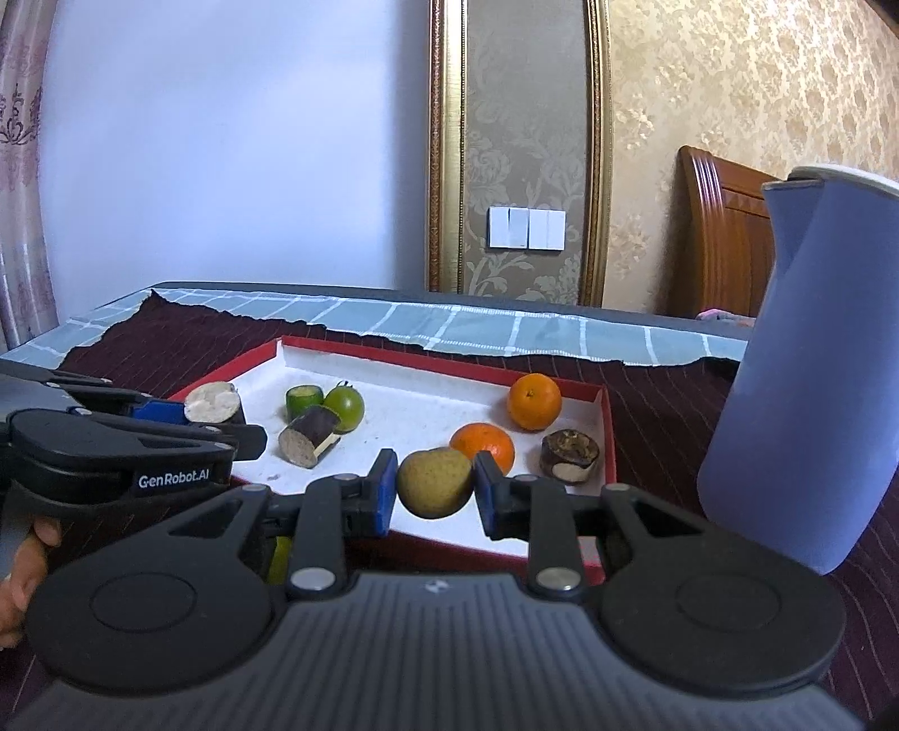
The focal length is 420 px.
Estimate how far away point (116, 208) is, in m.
0.90
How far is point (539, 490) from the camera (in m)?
0.09
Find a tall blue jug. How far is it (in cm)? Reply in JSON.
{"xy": [781, 473], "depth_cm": 16.6}
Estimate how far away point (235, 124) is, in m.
0.85
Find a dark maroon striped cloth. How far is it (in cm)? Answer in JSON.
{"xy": [666, 409], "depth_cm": 34.4}
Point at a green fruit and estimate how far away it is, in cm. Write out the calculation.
Location: (341, 399)
Edge pixels: (335, 387), (356, 428)
Size in pixels = √((356 − 335)² + (428 − 387)²) = 46 px
Physical size ≈ 3.5 cm
Depth = focal length × physical size ÷ size in pixels = 420 × 3.5 ÷ 46 = 32.0 cm
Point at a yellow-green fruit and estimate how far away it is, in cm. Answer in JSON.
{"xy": [432, 478], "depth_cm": 12.7}
